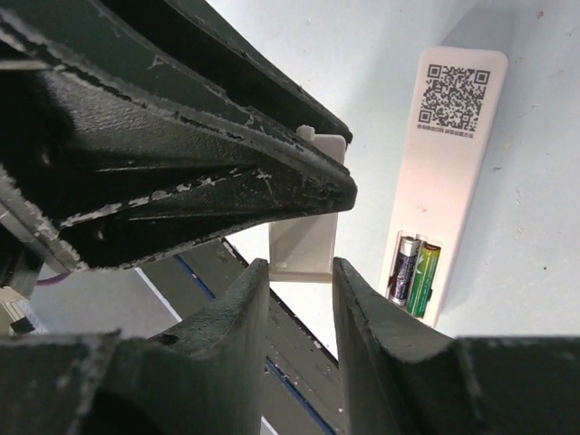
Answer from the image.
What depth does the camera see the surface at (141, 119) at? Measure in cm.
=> around 8.5 cm
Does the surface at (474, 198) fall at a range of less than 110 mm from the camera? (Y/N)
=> N
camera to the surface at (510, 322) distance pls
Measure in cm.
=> around 20.5 cm
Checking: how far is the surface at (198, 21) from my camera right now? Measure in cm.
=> around 9.9 cm
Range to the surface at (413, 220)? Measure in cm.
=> around 19.6 cm
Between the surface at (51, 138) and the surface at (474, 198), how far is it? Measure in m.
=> around 0.183 m
